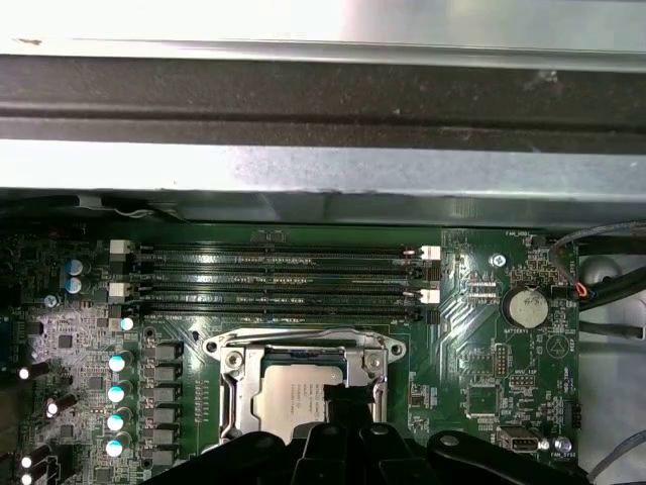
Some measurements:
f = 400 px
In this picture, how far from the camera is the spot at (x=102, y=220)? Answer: approximately 20.0 cm
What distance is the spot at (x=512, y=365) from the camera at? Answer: approximately 20.5 cm
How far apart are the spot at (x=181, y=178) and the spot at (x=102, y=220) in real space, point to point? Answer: approximately 17.0 cm
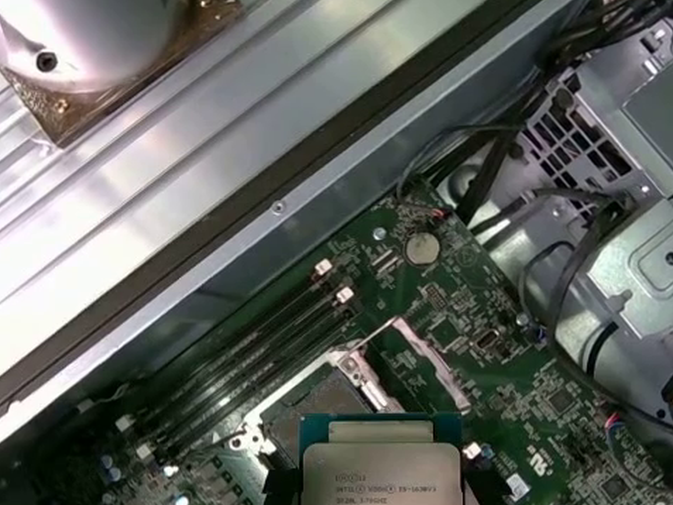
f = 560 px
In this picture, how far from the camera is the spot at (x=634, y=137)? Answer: approximately 26.4 cm
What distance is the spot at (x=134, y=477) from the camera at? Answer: approximately 33.2 cm
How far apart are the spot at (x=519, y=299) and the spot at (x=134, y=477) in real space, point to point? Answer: approximately 25.5 cm
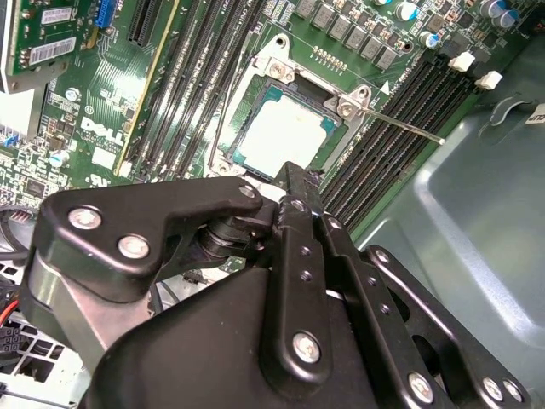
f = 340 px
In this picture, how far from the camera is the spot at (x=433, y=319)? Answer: approximately 10.0 cm
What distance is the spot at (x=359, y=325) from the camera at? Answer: approximately 8.2 cm
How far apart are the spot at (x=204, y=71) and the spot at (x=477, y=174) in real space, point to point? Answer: approximately 16.3 cm
